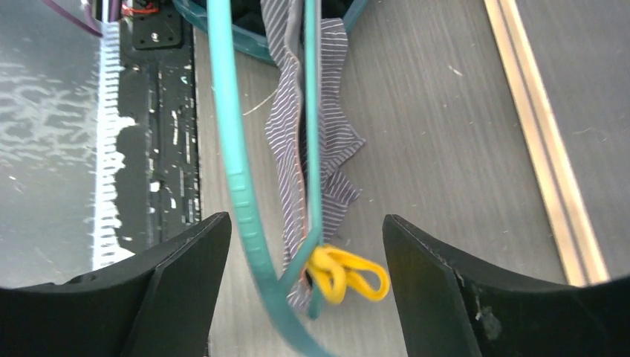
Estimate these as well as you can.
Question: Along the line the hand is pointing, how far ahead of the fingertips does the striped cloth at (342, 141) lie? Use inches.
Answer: Approx. 9.2 inches

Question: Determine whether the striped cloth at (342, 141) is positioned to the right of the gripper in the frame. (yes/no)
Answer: Yes

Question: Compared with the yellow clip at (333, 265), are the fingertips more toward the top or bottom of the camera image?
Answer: Top

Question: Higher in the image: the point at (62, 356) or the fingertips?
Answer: The fingertips

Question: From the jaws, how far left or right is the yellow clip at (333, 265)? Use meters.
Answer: 0.014 meters to the right

